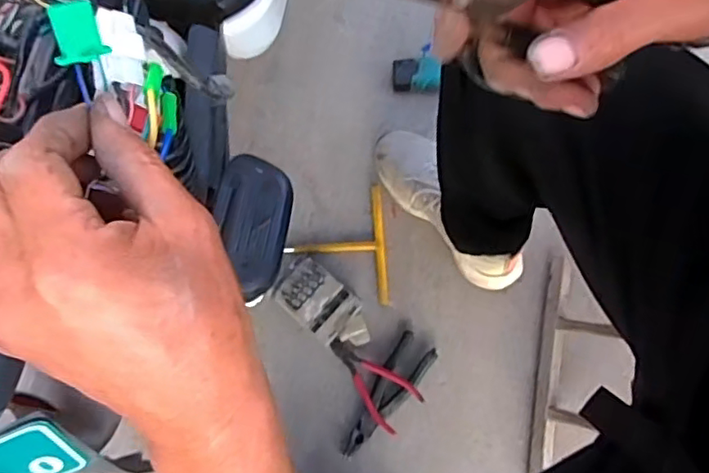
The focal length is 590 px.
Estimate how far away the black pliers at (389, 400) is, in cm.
82.3
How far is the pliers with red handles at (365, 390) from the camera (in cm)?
82.7
